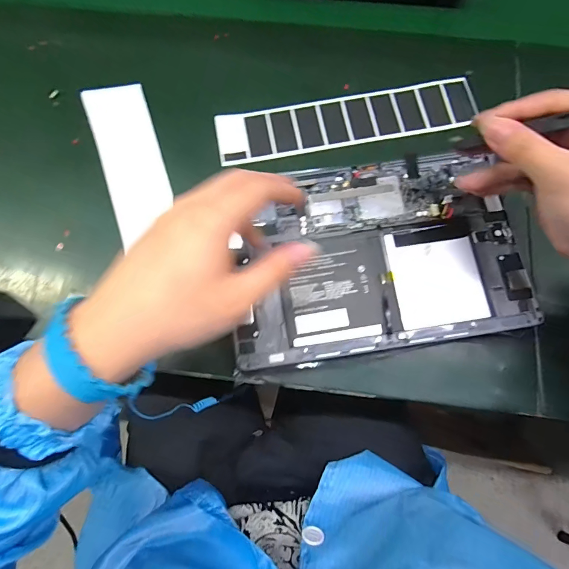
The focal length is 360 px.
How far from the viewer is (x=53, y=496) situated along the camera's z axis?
218 mm

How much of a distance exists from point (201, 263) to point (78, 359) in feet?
0.256

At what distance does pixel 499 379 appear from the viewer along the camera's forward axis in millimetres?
313

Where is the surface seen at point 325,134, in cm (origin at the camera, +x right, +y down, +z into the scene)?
(4.3, -15.5, 37.7)

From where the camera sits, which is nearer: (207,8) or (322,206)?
(322,206)

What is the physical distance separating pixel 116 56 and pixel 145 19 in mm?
51

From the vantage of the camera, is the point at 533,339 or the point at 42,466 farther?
the point at 533,339

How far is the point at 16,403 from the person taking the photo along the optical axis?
0.626ft

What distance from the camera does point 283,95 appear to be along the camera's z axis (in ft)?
1.485

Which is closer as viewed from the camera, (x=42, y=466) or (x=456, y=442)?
(x=42, y=466)

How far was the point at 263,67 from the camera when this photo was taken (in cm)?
43.9

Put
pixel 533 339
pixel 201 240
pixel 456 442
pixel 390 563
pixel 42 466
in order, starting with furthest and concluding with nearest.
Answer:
pixel 456 442, pixel 533 339, pixel 390 563, pixel 42 466, pixel 201 240

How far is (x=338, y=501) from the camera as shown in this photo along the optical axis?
0.358 m

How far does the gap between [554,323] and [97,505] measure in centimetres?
50.1

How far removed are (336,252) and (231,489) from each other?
29.5 centimetres

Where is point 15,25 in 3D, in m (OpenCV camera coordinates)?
(-0.310, -0.299, 0.421)

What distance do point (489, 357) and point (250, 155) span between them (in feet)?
0.970

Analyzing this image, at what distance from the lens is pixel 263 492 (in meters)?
0.414

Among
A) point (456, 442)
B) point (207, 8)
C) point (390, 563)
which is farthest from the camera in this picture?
point (456, 442)

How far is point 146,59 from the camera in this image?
417 millimetres

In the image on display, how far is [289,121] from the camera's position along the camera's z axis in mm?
382

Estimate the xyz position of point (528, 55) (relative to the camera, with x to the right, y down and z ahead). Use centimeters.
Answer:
(26.0, -24.4, 38.8)

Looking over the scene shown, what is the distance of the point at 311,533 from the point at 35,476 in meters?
0.232
